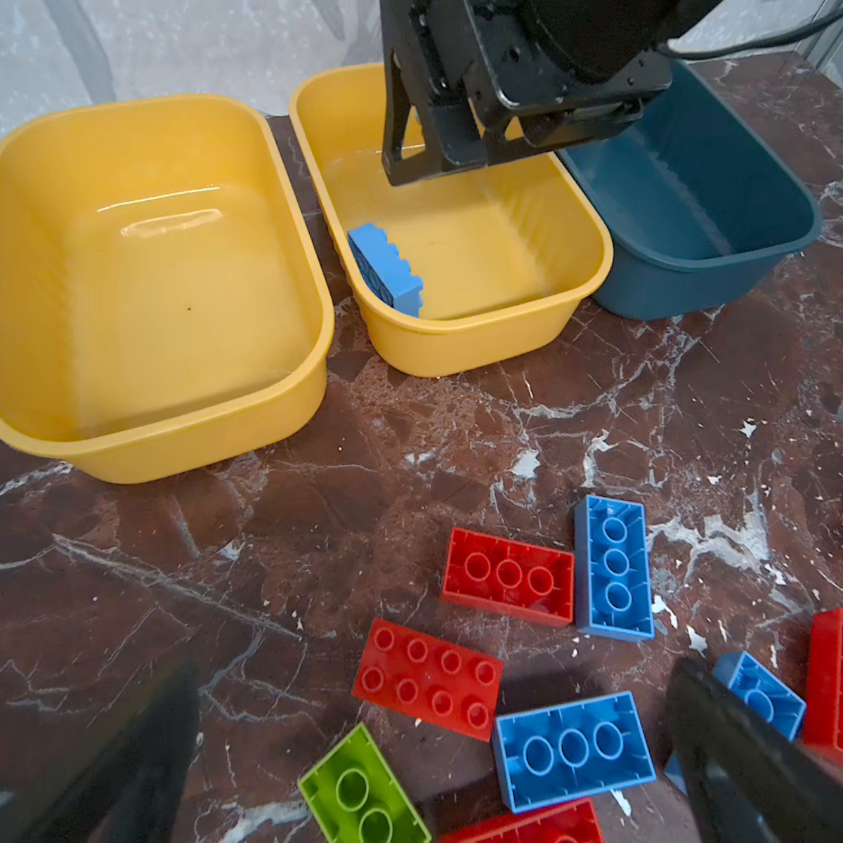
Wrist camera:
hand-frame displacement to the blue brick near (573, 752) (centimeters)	right: 6.4, down: 13.0, forward: 6.3
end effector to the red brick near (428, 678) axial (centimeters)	8.2
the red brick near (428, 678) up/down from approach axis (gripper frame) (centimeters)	down: 10.8
